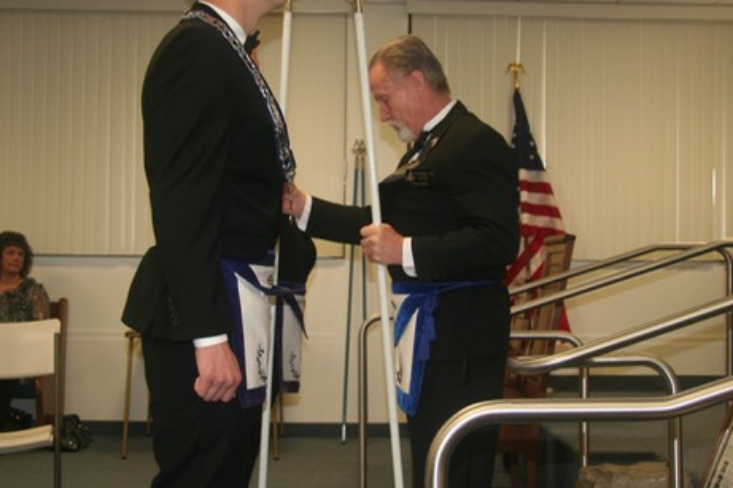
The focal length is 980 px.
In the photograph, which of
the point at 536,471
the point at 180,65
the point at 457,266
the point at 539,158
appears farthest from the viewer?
the point at 539,158

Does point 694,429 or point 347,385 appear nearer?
point 694,429

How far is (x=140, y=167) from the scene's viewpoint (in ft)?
22.5

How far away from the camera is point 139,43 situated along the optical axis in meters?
6.83

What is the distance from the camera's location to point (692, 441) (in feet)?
14.7

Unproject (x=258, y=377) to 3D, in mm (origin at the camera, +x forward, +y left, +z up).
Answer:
(1860, 204, -252)

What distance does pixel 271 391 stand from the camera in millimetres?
2167

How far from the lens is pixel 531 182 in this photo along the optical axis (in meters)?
6.60

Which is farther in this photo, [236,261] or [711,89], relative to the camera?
[711,89]

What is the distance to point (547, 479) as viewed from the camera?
4676 mm

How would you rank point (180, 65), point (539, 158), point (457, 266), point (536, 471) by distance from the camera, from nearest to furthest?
1. point (180, 65)
2. point (457, 266)
3. point (536, 471)
4. point (539, 158)

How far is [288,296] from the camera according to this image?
2098 mm

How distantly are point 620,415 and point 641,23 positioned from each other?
599cm

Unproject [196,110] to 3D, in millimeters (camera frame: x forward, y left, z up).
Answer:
(1721, 299, 235)

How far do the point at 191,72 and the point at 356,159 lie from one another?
16.4ft

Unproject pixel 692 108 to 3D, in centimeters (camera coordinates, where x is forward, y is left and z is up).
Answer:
(690, -228, 95)

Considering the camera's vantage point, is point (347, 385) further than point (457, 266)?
Yes

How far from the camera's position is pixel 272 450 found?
6.10m

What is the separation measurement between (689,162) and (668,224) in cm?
46

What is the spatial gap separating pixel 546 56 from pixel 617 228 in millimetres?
1297

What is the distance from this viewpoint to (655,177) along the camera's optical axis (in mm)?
6866

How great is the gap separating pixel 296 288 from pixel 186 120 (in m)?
0.50

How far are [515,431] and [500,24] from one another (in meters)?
3.41
